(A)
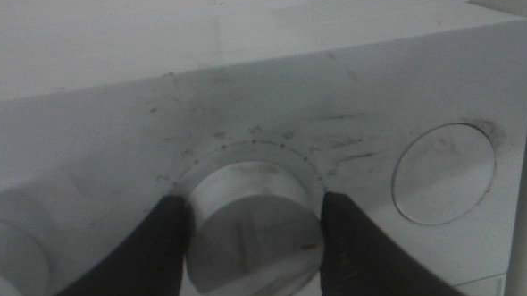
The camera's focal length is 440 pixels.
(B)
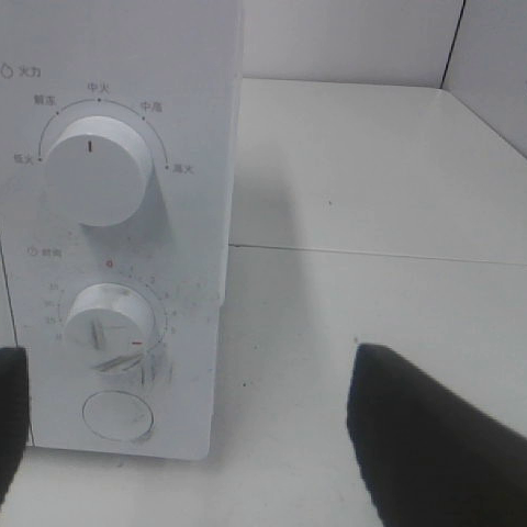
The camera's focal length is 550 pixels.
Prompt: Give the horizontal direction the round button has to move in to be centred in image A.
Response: left

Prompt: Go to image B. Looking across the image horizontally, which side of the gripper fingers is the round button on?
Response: left

